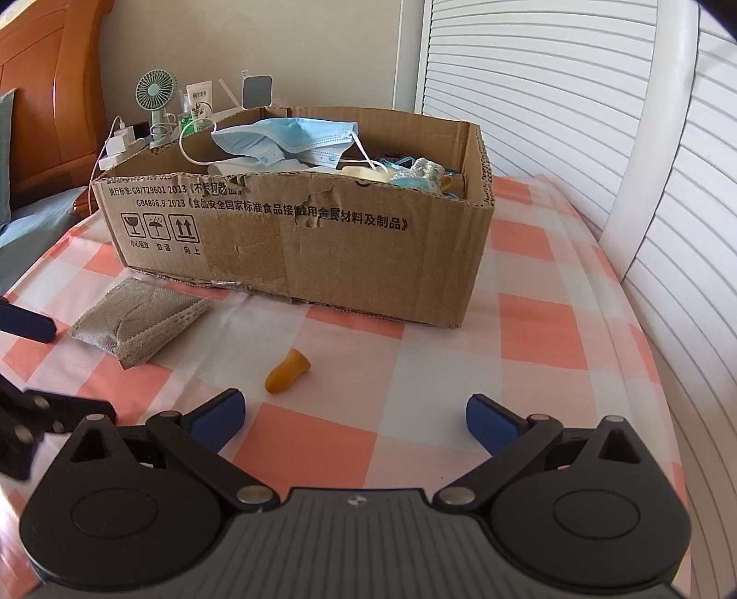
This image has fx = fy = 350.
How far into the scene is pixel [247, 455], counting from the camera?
132 mm
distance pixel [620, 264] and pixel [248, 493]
363 mm
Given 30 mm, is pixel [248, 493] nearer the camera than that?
No
